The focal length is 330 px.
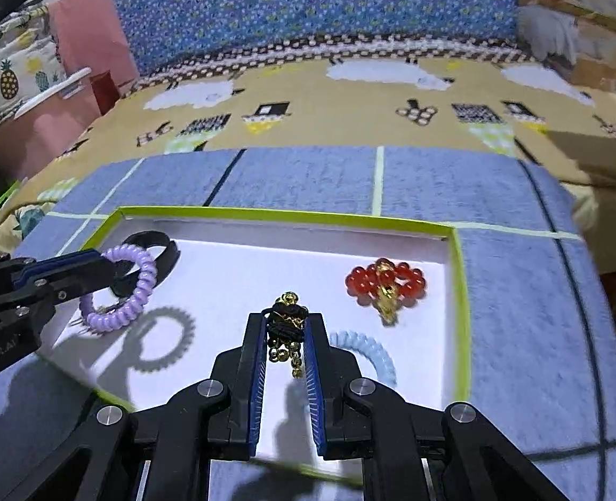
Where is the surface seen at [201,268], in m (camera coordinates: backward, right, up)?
(-0.238, -0.080, -0.014)

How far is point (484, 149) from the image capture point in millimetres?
437

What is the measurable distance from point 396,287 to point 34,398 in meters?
0.264

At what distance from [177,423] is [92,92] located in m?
1.359

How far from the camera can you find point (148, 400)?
0.540 ft

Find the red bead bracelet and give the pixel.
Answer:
(388, 281)

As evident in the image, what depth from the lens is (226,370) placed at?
0.087 meters

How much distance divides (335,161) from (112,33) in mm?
1470

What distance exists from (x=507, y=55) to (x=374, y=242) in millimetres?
1184

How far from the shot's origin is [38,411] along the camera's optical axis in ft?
0.504

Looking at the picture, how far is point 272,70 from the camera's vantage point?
881 millimetres

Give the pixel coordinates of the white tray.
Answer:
[391, 252]

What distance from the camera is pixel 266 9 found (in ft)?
3.353

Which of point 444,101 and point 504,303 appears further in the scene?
point 444,101

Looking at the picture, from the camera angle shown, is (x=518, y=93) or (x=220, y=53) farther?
(x=220, y=53)

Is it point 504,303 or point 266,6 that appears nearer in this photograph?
point 504,303

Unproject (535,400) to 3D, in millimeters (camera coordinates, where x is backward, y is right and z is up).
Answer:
(-135, 127, -82)

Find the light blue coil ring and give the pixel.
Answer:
(367, 353)

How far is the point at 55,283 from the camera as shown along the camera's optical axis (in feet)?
0.429

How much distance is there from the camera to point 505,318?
175mm
